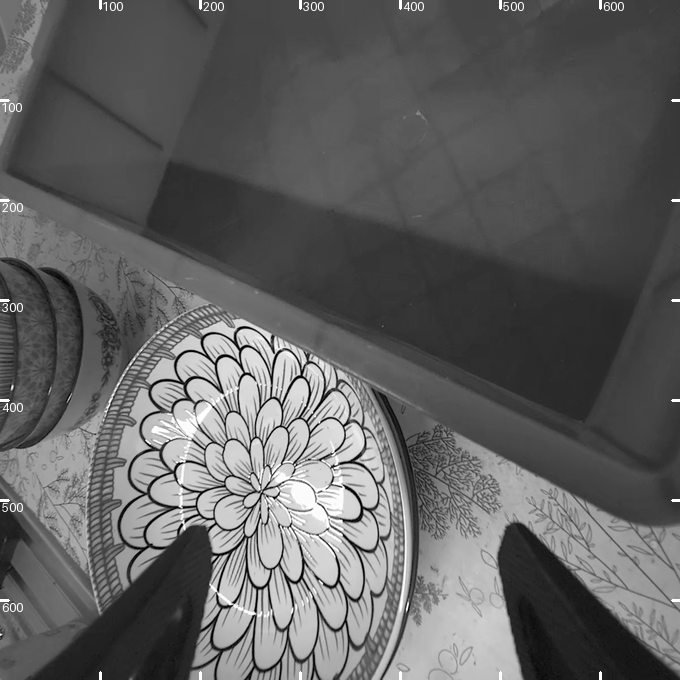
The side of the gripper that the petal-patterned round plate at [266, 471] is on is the left.
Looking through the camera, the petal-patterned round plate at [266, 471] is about 0.223 m away.
